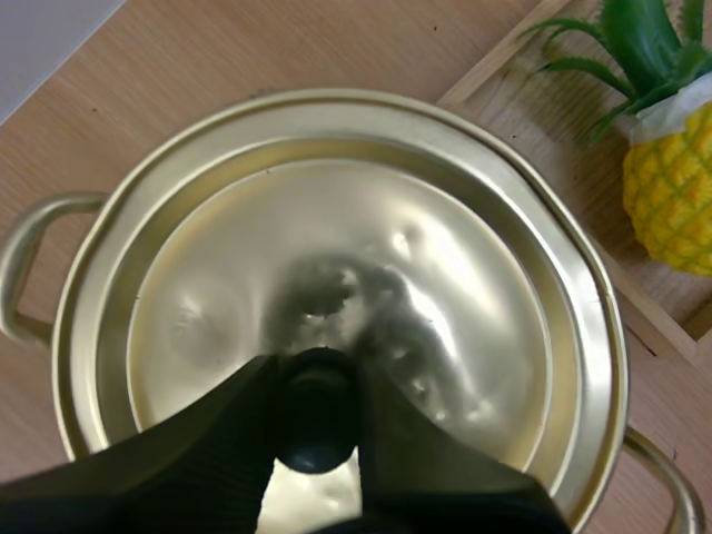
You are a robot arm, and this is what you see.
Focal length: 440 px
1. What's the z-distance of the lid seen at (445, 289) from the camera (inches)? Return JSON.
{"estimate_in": 5.3}
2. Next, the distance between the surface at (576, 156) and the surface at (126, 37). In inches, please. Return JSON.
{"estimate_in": 8.9}
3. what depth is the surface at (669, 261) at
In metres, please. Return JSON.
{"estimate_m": 0.170}
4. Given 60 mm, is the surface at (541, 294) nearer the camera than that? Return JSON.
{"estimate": false}
